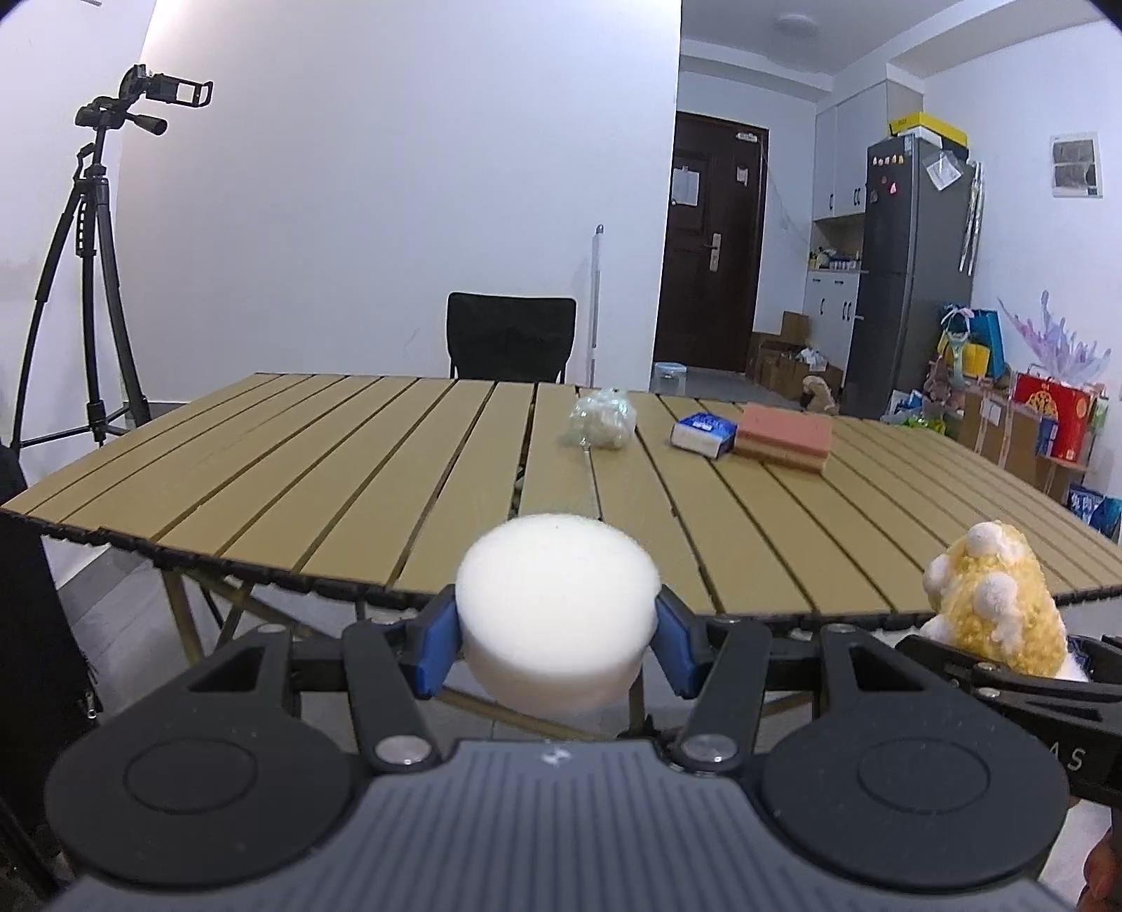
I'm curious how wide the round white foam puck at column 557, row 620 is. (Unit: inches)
1.9

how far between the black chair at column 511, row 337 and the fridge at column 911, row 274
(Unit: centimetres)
227.9

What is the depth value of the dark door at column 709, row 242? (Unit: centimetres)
387.1

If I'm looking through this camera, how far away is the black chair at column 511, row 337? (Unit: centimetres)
143.4

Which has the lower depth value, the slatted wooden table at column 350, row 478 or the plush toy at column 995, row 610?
plush toy

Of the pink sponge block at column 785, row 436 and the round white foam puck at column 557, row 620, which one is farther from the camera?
pink sponge block

